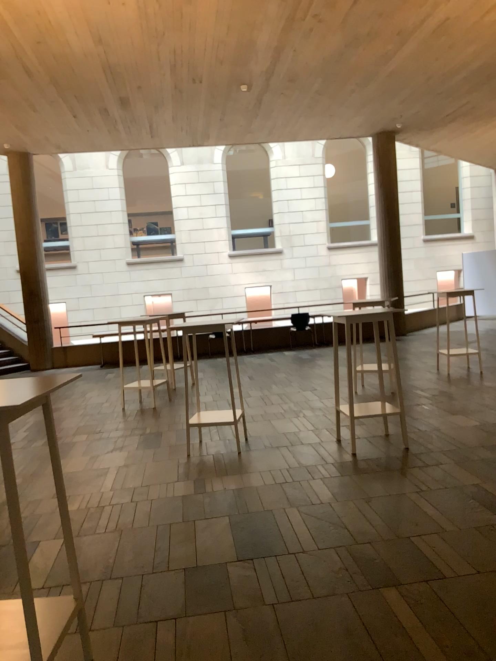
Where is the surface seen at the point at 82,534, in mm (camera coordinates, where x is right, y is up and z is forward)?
(-1040, -1288, 3457)

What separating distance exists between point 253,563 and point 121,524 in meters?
1.06

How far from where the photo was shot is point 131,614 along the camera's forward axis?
8.36 ft

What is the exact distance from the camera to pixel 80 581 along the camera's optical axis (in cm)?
286

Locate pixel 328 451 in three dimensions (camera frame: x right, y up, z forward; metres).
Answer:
(0.67, -1.04, 4.67)

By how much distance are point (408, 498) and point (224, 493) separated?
4.14 ft

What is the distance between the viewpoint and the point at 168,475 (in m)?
4.45

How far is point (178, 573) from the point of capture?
288cm

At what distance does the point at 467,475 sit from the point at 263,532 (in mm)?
1576

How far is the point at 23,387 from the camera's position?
6.33ft

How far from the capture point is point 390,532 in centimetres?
315

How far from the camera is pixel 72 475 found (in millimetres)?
4582

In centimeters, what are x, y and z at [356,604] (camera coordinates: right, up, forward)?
(48, -124, 249)

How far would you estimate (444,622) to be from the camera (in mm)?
2318

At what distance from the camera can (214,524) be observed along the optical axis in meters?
3.45
